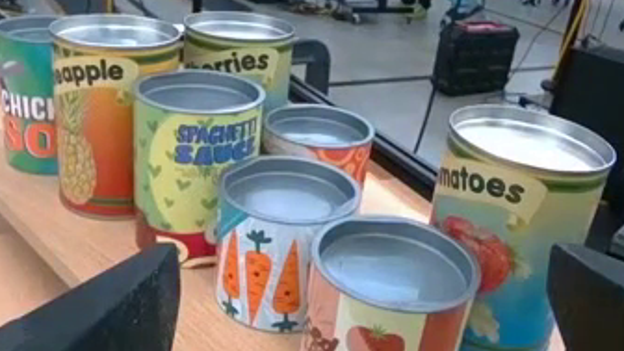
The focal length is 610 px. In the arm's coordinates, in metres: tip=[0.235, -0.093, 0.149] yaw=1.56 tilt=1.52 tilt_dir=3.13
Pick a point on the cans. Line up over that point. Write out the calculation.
Cans: pixel (363, 270)
Spot straight below the gripper: below the picture
Gap right in the picture: about 0.015 m
Gap up in the picture: about 0.105 m
Picture right, in the arm's axes = (cos(yaw), sin(yaw)) = (cos(1.56), sin(1.56)) = (0.011, 1.000)
Picture up, in the arm's axes = (-sin(yaw), cos(yaw)) = (-1.000, 0.011)
Move = gap right * picture right + gap up * picture up = 0.015 * (0.011, 1.000) + 0.105 * (-1.000, 0.011) = (-0.105, 0.016) m
New position = tip + move = (0.235, -0.093) + (-0.105, 0.016) = (0.130, -0.077) m
Distance to move = sqrt((-0.105)^2 + 0.016^2) = 0.106 m
Lined up already (within 0.02 m)? 0.106 >= 0.02, so no
